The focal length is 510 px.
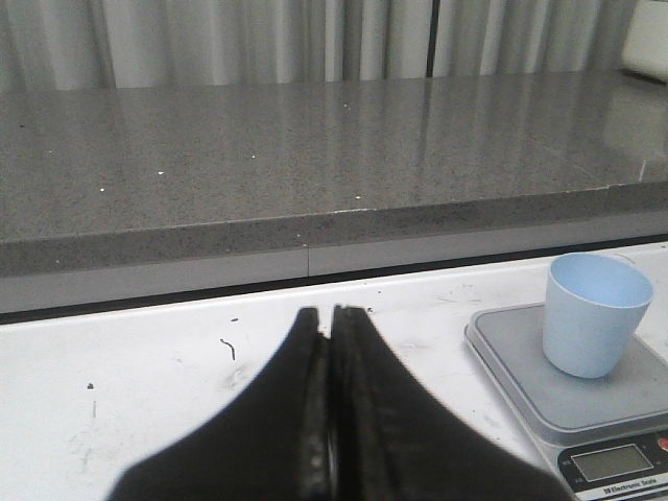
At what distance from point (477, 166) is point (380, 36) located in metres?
0.572

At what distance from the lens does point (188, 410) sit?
17.31 inches

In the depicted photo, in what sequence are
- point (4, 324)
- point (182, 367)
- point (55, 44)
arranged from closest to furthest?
1. point (182, 367)
2. point (4, 324)
3. point (55, 44)

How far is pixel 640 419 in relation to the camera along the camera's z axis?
1.280 ft

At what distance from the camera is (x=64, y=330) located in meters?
0.531

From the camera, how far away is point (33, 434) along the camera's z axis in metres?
0.417

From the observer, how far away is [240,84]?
112.0 cm

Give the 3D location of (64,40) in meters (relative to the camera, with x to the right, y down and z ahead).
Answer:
(-0.527, -0.365, 1.006)

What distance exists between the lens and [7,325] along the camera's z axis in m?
0.539

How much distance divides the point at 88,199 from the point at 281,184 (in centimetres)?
22.0

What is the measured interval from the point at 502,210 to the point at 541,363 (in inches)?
8.68

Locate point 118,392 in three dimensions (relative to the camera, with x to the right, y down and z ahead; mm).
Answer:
(-192, 147, 457)

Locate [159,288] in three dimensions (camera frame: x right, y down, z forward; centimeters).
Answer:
(-19.3, 6.7, 56.6)

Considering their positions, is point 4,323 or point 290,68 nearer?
point 4,323

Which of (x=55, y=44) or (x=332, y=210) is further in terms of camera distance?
(x=55, y=44)

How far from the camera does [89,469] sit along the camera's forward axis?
38.9 centimetres

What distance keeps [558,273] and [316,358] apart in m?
0.375

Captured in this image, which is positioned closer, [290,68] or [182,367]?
[182,367]

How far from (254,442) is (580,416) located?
0.394m

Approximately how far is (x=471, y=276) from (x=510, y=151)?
0.718 ft

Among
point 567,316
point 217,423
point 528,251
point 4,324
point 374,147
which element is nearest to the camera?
point 217,423

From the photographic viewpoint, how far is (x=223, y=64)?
108.3 centimetres

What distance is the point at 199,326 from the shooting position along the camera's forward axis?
1.764 feet
